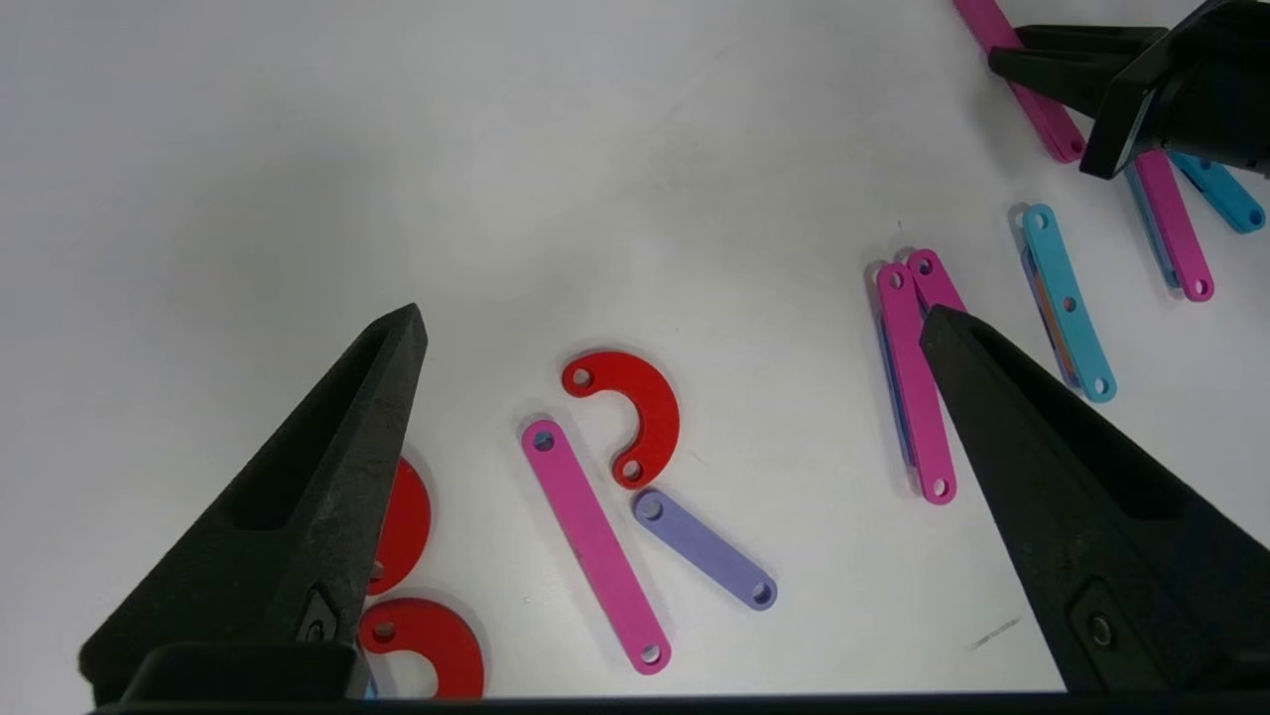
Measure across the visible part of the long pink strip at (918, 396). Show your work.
Physical size ≈ 12.9 cm
Edge pixels: (891, 264), (940, 504)
Size in pixels = √((940 - 891)² + (504 - 264)²) = 245 px
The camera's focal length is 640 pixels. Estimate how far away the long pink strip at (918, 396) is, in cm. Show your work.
Distance from the camera = focal length · physical size / size in pixels = 640 · 12.9 / 245 = 33.7 cm
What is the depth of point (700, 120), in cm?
33.1
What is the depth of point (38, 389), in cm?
26.4
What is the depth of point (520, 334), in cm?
30.6
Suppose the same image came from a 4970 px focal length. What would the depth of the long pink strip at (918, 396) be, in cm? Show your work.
Distance from the camera = focal length · physical size / size in pixels = 4970 · 12.9 / 245 = 261.7 cm
